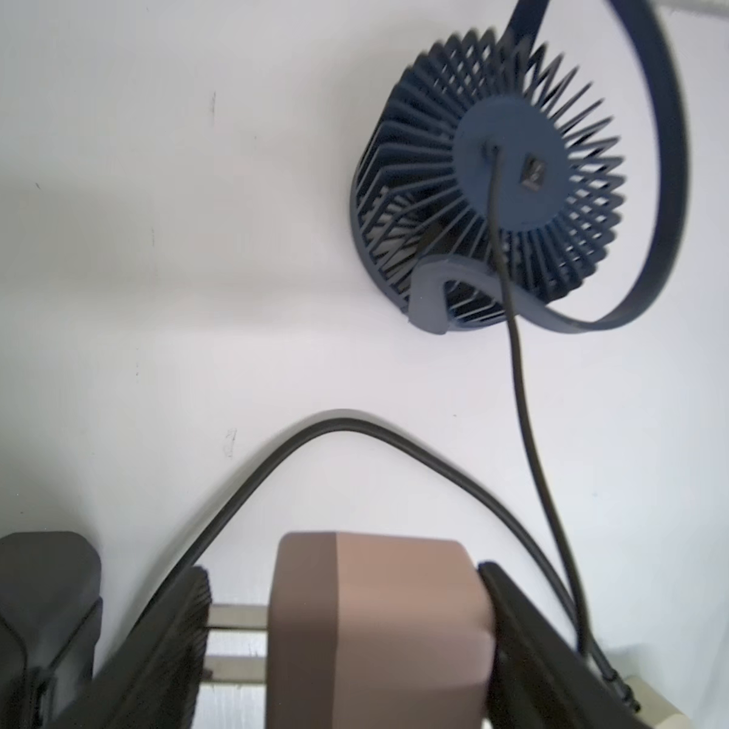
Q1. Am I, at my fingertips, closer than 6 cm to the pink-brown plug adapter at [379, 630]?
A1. Yes

